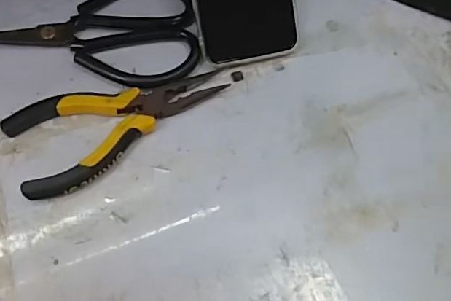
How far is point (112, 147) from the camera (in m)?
0.323
